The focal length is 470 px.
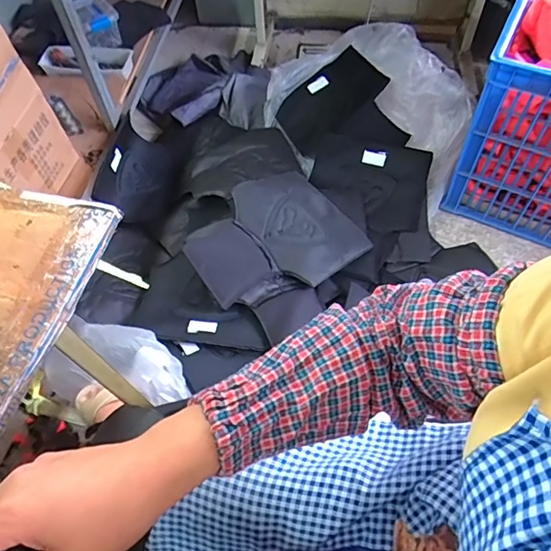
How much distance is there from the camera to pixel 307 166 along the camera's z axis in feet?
4.681

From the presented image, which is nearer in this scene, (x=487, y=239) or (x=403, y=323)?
(x=403, y=323)

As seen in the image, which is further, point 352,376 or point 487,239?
point 487,239

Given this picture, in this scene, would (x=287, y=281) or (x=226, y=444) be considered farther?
(x=287, y=281)

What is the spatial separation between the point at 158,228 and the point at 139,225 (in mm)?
55

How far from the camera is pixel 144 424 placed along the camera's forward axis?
58.8 centimetres

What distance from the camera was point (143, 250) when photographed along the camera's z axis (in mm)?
1298

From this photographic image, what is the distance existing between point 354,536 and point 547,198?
1.069 meters

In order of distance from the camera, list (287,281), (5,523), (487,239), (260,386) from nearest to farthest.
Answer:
1. (5,523)
2. (260,386)
3. (287,281)
4. (487,239)

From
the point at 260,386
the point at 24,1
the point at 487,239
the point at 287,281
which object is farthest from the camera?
the point at 24,1

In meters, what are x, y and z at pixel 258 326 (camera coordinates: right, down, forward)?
(-0.041, 0.122, 1.111)

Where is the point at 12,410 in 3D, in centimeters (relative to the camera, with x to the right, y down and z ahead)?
(-20.6, 10.6, 36.5)

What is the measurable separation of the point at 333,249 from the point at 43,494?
3.328ft

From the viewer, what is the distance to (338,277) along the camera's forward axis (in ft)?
3.923

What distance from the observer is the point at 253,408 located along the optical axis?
1.026 ft

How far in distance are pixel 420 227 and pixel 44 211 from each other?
107.1cm

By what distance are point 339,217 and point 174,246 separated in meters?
0.464

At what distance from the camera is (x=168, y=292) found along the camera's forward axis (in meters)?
1.187

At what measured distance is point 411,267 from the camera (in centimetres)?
127.3

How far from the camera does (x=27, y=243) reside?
448mm

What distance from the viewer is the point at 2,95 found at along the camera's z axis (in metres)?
1.051

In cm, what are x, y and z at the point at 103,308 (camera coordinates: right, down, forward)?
(-42.4, 8.2, 114.9)

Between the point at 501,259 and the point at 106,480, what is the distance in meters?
1.260
